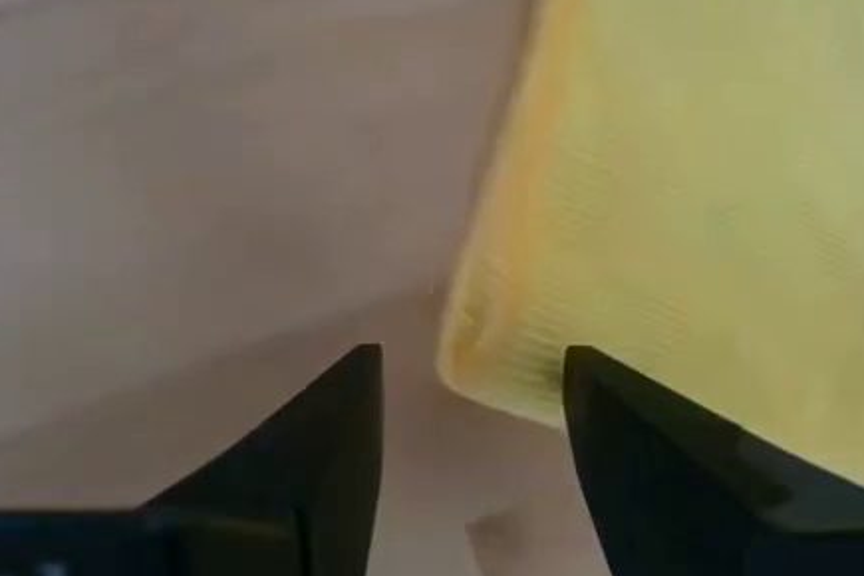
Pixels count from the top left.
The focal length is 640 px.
**Move the jaws to point at the yellow cloth at pixel (755, 219): how far each way?**
Jog 6.8 centimeters to the right and 1.7 centimeters up.

**Distance of the yellow cloth at pixel (755, 219) from the lens?**
Roughly 14.0 centimeters from the viewpoint.

